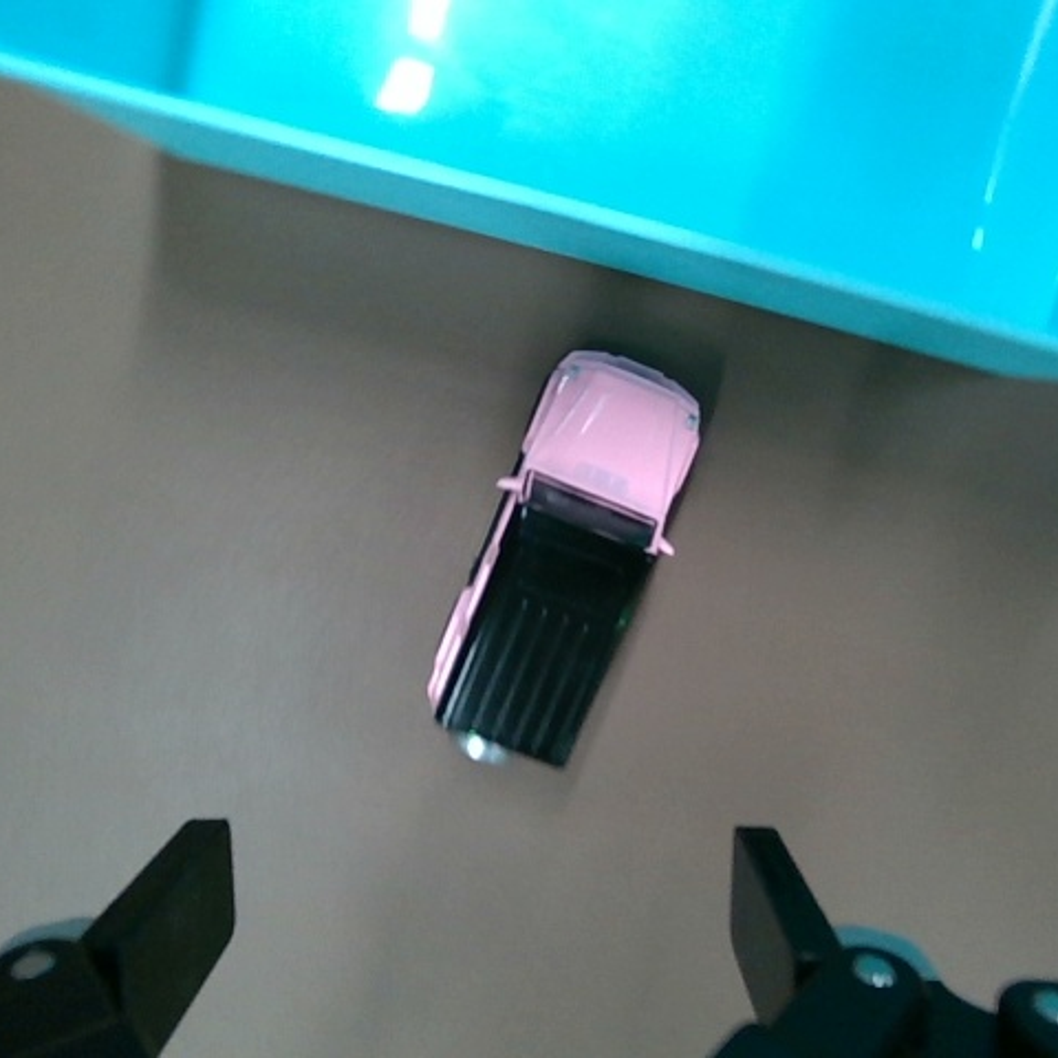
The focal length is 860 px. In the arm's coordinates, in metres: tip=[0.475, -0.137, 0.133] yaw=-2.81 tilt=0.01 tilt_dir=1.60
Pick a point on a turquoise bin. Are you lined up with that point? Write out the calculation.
Turquoise bin: pixel (992, 186)
Where the gripper would land: (509, 674)
Error right in the picture ≈ 0.163 m
Error up in the picture ≈ 0.157 m
Picture right, in the arm's axes = (cos(yaw), sin(yaw)) = (cos(-2.81), sin(-2.81)) = (-0.946, -0.326)
Picture up, in the arm's axes = (-sin(yaw), cos(yaw)) = (0.326, -0.946)
Move = error right × picture right + error up × picture up = 0.163 × (-0.946, -0.326) + 0.157 × (0.326, -0.946) = (-0.103, -0.202) m
Target = tip + move = (0.475, -0.137) + (-0.103, -0.202) = (0.372, -0.339) m
Length of the move = √((-0.103)² + (-0.202)²) = 0.227 m
Lined up (within 0.02 m)? 0.227 ≥ 0.02, so no
